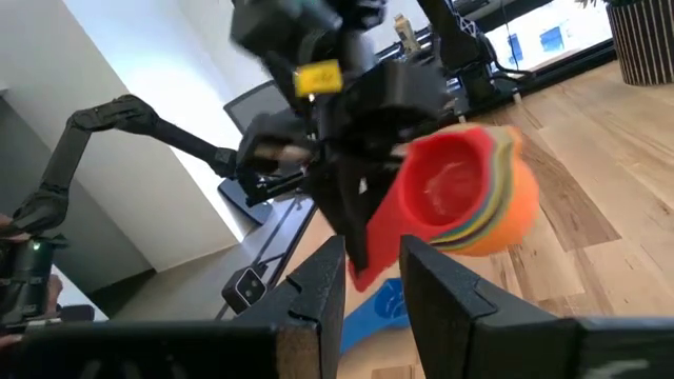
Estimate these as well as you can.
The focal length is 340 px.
Turning the image 90 degrees counterclockwise, in which half would the potted plant land, bottom or top?
top

Would the yellow tag near 319,75 need a longer hook than the potted plant to pull it in to the camera?
no

Which way does the yellow tag near 319,75 slide in the picture if it's pulled away from the potted plant, right or left?
left

Which direction should the yellow tag near 319,75 be pushed, away from the camera or toward the camera, so it ends up the same distance from the lens as the potted plant?
away from the camera

